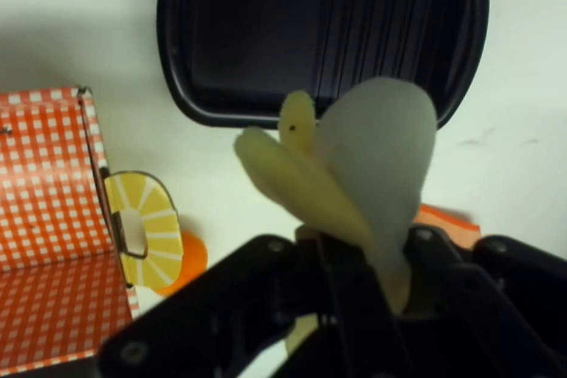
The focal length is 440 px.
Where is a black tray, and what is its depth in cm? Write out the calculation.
Pixel: (290, 17)
Opposite edges: (158, 35), (485, 35)
Apparent size = 485 - 158 = 327 px
True size ≈ 25.3 cm
Distance from the camera = focal length · true size / apparent size = 440 · 25.3 / 327 = 34.0 cm
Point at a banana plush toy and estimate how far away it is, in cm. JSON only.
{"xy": [344, 168], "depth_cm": 13.3}
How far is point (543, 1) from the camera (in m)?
0.387
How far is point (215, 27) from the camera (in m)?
0.337
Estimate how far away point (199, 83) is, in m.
0.348
